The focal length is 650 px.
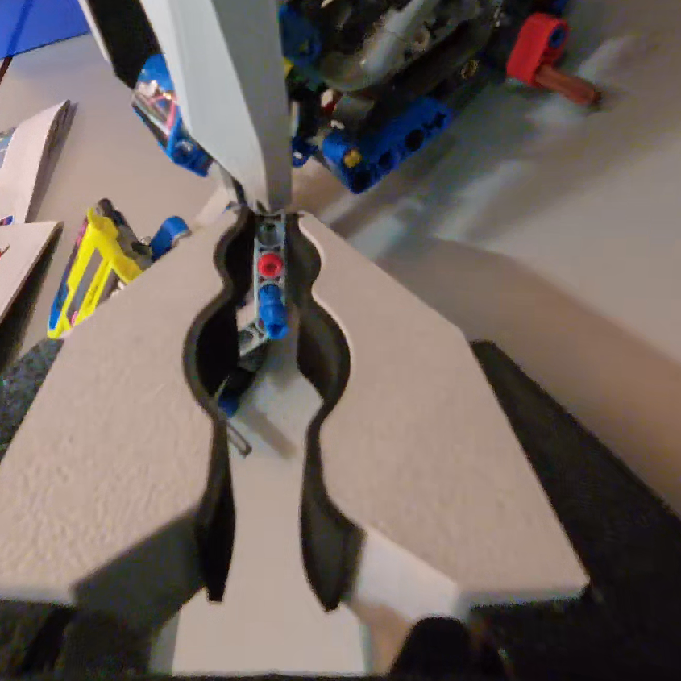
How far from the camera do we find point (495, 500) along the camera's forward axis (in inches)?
3.03

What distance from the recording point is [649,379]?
0.13 metres

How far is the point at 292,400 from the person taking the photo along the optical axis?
178 millimetres

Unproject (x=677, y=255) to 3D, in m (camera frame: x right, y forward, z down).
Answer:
(0.063, 0.131, -0.018)

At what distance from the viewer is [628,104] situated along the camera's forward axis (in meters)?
0.15

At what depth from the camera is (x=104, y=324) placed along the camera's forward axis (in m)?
0.10

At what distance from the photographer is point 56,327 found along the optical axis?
17.6 cm

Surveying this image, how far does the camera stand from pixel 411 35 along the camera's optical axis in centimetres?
13.5

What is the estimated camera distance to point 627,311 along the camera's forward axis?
0.438ft

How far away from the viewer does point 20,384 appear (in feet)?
0.28
